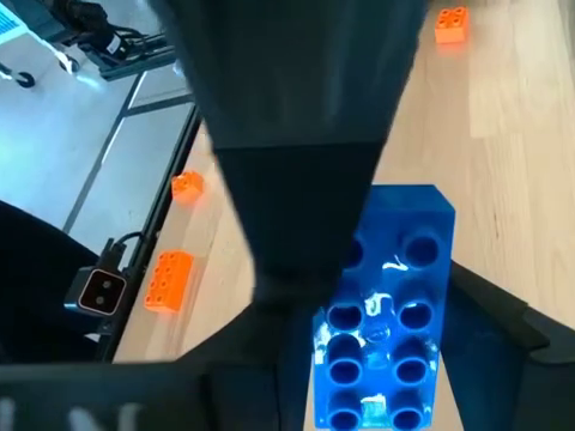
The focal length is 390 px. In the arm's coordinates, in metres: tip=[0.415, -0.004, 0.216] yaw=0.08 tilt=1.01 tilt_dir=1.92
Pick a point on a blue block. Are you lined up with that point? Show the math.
Blue block: pixel (382, 317)
Spot straight below the gripper: (373, 279)
Gap right in the picture ≈ 0.005 m
Gap up in the picture ≈ -0.014 m
Picture right, in the arm's axes = (cos(yaw), sin(yaw)) = (cos(0.08), sin(0.08)) = (0.997, 0.080)
Picture up, in the arm's axes = (-sin(yaw), cos(yaw)) = (-0.080, 0.997)
Move = gap right * picture right + gap up * picture up = 0.005 * (0.997, 0.080) + (-0.014) * (-0.080, 0.997) = (0.006, -0.014) m
Goal = tip + move = (0.415, -0.004) + (0.006, -0.014) = (0.421, -0.018) m
Distance to move = sqrt(0.006^2 + (-0.014)^2) = 0.015 m
Lined up (within 0.02 m)? 0.015 < 0.02, so yes
